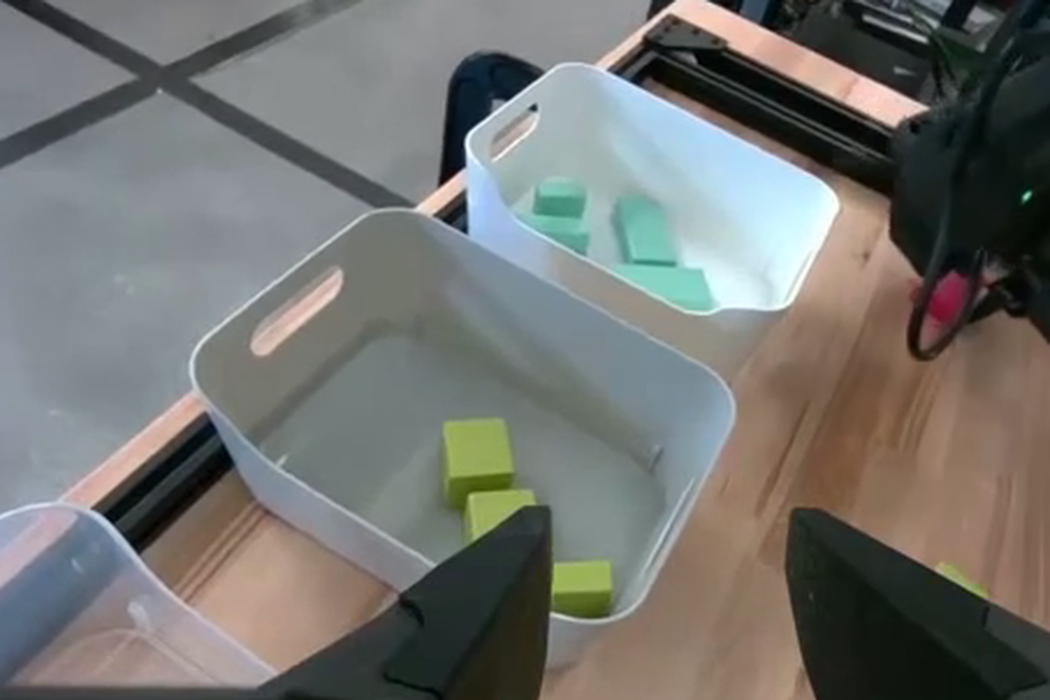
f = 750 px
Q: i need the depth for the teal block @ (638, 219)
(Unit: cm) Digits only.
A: 49.9
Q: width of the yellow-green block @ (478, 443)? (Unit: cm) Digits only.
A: 3.0
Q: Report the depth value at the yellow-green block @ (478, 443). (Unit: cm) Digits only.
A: 35.0
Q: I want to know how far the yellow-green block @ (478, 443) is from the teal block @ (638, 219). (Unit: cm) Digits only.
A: 22.2
